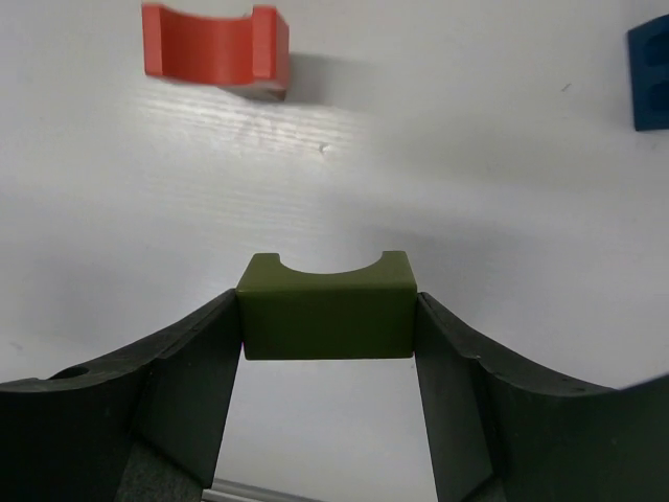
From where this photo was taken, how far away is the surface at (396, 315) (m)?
0.133 m
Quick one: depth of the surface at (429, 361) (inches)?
4.7 in
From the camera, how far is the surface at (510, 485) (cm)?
6.7 cm
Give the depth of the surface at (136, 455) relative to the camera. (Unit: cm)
7.2 cm
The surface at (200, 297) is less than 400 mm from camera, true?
yes
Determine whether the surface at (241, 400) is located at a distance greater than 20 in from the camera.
no
